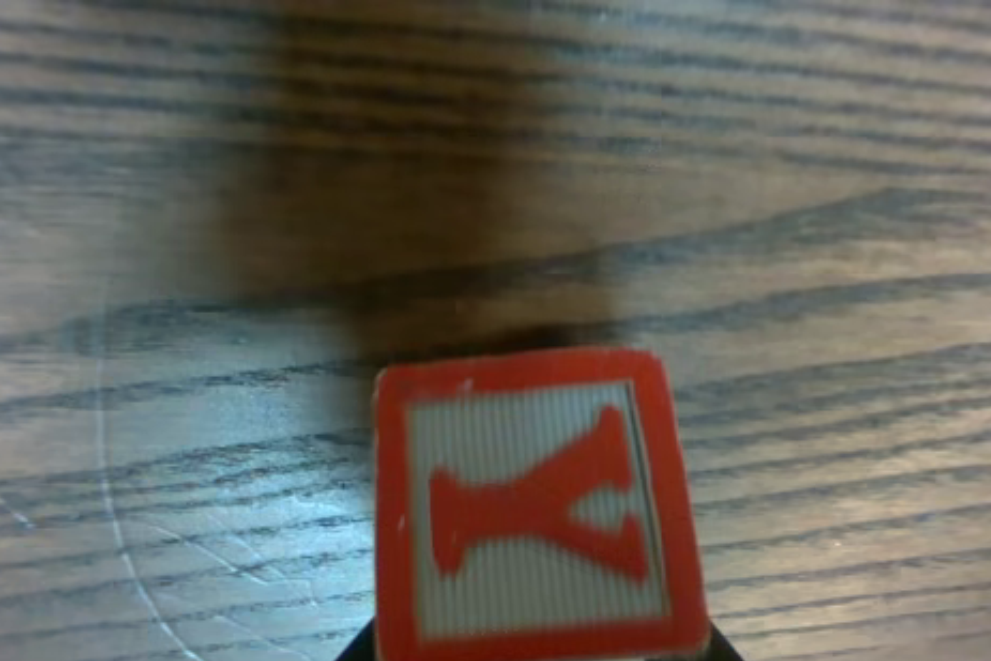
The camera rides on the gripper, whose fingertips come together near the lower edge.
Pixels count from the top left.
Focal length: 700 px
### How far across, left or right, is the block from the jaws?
Right 0.2 centimetres

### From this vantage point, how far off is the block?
6.7 centimetres

